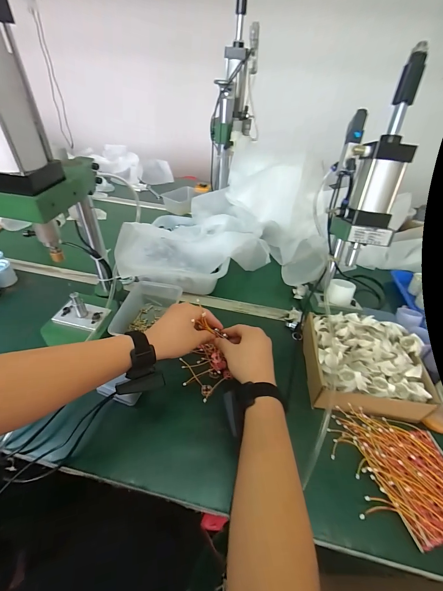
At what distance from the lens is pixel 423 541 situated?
348 millimetres

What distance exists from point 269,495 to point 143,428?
0.24 meters

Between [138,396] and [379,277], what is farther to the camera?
[379,277]

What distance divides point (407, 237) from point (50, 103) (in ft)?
5.23

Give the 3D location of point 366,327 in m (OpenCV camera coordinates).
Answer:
(0.285, 0.063, 0.528)

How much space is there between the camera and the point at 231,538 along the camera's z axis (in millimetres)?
290

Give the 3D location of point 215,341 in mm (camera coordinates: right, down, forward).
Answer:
(-11, 86, 499)

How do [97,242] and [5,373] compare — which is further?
[97,242]

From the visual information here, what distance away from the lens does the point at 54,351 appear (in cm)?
34.5

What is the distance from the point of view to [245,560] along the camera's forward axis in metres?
0.27

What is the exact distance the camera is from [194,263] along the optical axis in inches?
28.43

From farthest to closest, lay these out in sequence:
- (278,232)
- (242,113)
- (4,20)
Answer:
1. (242,113)
2. (278,232)
3. (4,20)

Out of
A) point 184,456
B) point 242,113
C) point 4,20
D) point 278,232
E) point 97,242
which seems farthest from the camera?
point 242,113

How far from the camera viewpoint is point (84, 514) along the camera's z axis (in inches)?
16.88

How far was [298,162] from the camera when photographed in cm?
75.1

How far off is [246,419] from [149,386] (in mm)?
154

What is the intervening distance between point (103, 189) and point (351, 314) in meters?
1.16

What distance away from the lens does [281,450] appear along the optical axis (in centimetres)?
33.6

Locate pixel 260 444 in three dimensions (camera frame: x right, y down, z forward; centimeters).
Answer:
(5.0, 19.1, 34.5)

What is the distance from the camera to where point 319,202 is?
85.7 centimetres

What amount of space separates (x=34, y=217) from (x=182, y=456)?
1.363 feet

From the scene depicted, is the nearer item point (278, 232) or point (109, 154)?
point (278, 232)

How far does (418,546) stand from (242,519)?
0.25 m
